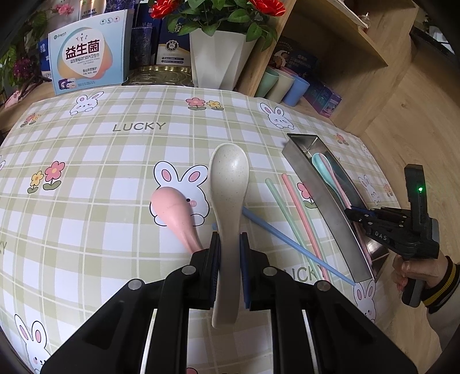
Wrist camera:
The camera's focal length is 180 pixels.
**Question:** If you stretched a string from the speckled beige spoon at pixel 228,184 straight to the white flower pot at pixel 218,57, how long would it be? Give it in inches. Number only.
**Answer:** 13.9

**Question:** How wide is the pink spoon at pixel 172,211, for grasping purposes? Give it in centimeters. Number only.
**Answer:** 3.4

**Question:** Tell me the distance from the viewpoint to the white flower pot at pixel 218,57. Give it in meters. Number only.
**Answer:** 0.323

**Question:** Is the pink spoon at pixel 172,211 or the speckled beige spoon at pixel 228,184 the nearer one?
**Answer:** speckled beige spoon

